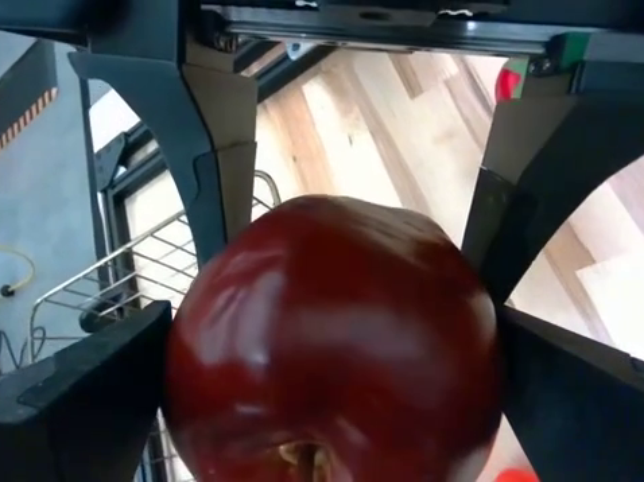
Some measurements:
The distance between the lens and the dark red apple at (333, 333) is 7 cm.
